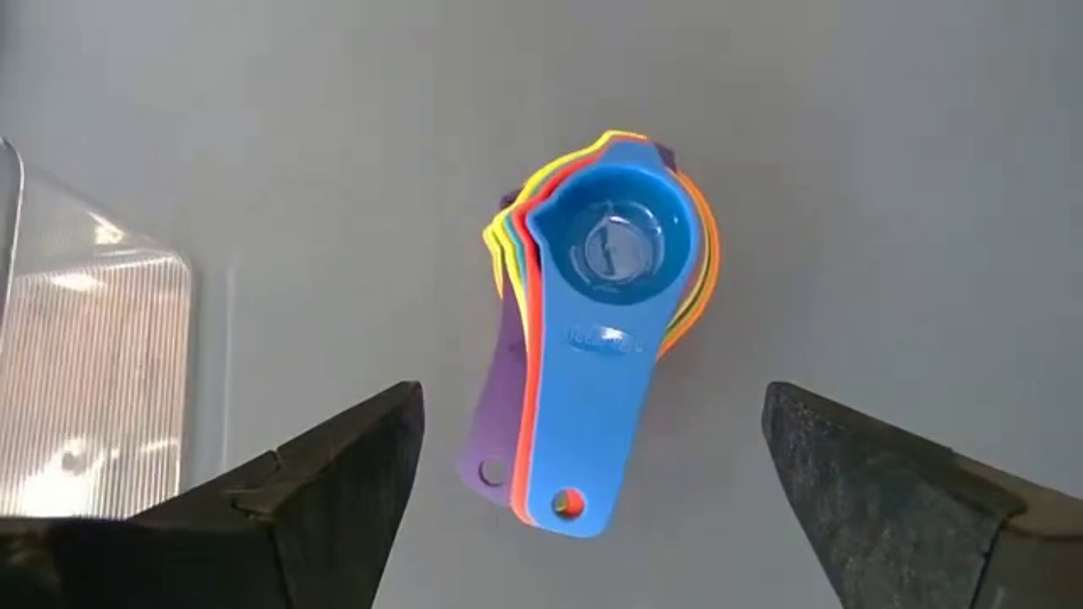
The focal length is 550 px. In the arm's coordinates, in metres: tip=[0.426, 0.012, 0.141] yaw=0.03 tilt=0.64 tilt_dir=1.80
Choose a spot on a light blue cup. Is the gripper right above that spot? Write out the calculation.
Light blue cup: at (615, 227)
Going straight down, the gripper lands at: (611, 430)
Error right in the picture ~ 0.004 m
Error up in the picture ~ 0.072 m
Picture right, in the arm's axes = (cos(yaw), sin(yaw)) = (cos(0.03), sin(0.03)) = (1.000, 0.030)
Picture up, in the arm's axes = (-sin(yaw), cos(yaw)) = (-0.030, 1.000)
Move = error right * picture right + error up * picture up = 0.004 * (1.000, 0.030) + 0.072 * (-0.030, 1.000) = (0.002, 0.072) m
New position = tip + move = (0.426, 0.012) + (0.002, 0.072) = (0.428, 0.084) m
Length of the move = sqrt(0.002**2 + 0.072**2) = 0.072 m
Lined up (within 0.02 m)? 0.072 >= 0.02, so no
